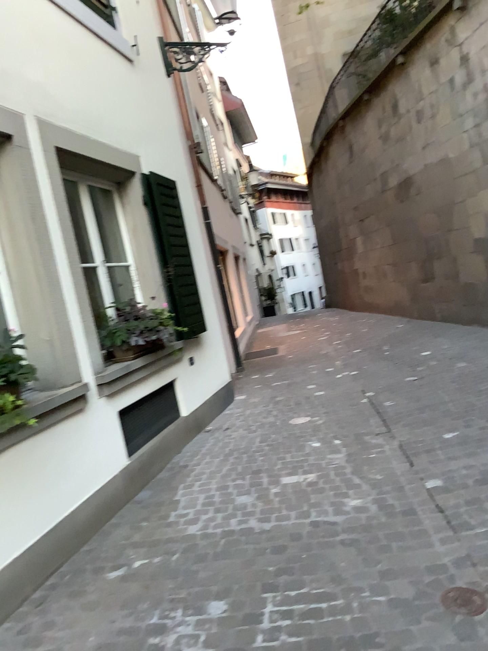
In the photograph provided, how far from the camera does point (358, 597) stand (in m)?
2.23

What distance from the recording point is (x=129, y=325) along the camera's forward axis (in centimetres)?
417

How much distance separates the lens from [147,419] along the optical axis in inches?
171

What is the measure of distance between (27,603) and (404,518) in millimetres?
1903

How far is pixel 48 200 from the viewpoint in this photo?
3395mm

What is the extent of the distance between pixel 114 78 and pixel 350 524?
4194 millimetres

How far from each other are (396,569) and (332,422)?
2.32 m

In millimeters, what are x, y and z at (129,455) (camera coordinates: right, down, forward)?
(-822, 993, 3934)

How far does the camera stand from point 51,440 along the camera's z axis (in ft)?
10.0

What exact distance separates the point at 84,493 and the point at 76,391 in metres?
0.61

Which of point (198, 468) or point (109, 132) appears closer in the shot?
point (198, 468)

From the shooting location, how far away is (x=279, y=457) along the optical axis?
403 cm

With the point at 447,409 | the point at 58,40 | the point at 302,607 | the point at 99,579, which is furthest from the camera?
the point at 447,409

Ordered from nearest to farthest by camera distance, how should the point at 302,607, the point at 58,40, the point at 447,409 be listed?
the point at 302,607 → the point at 58,40 → the point at 447,409

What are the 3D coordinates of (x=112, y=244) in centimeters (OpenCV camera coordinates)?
(-109, -62, 450)

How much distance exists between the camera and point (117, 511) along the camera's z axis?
11.5 feet

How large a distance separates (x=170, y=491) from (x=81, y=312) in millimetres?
1368

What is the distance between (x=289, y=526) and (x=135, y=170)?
3.37 metres

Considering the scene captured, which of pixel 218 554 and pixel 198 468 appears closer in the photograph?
pixel 218 554

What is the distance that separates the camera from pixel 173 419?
4.77m

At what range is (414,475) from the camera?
3332 millimetres

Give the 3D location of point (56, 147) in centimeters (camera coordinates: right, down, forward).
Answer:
(-127, -116, 369)
